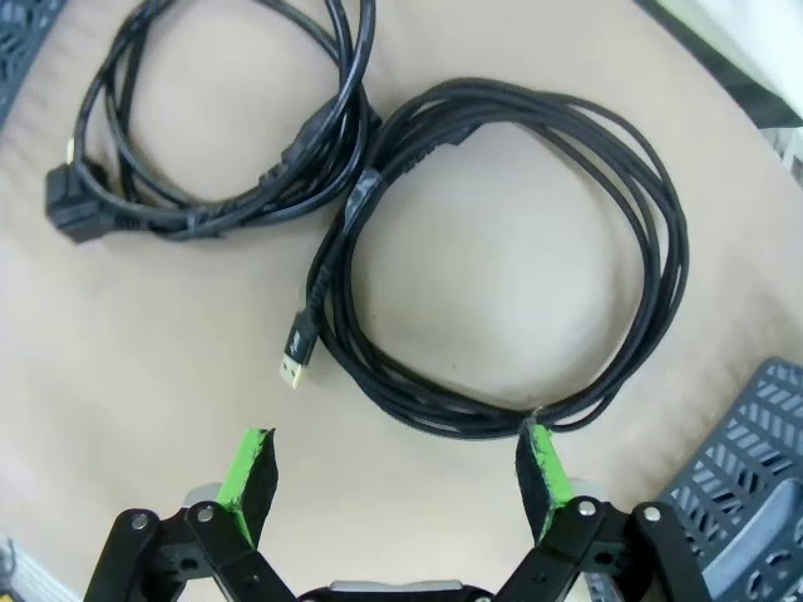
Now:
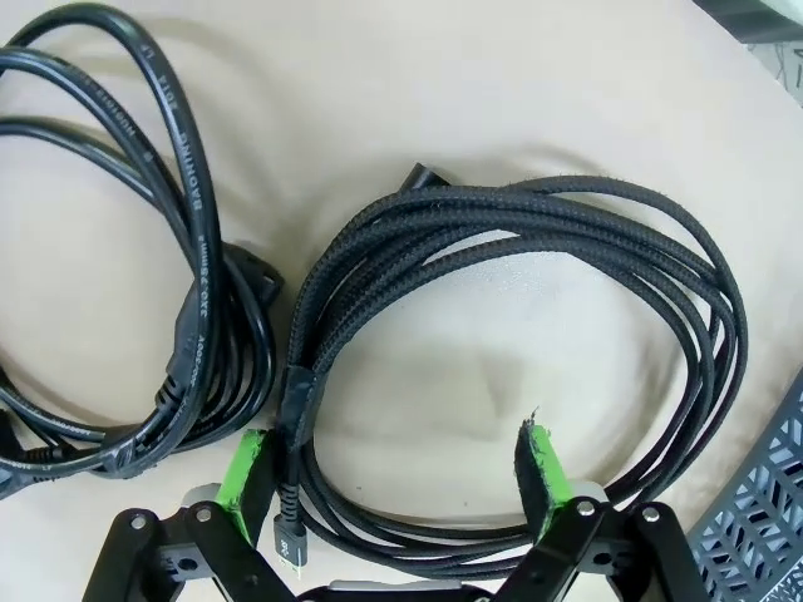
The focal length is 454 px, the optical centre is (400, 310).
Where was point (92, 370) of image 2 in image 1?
[208, 157]
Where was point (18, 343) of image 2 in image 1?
[155, 125]
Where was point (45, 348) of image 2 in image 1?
[178, 133]
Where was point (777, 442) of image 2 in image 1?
[734, 421]
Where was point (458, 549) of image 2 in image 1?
[434, 407]
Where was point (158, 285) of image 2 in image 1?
[292, 108]
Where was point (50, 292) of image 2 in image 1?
[206, 94]
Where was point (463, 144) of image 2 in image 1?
[511, 81]
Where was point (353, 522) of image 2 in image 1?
[355, 345]
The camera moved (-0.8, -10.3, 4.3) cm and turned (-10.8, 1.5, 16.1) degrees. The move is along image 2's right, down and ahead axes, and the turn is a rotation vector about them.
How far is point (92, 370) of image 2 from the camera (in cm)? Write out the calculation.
Match in image 1: (208, 157)
Lens distortion: too large to triangulate
Estimated depth ≈ 13.9 cm
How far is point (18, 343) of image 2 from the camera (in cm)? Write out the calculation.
Match in image 1: (155, 125)
Lens distortion: too large to triangulate
Estimated depth ≈ 13.2 cm
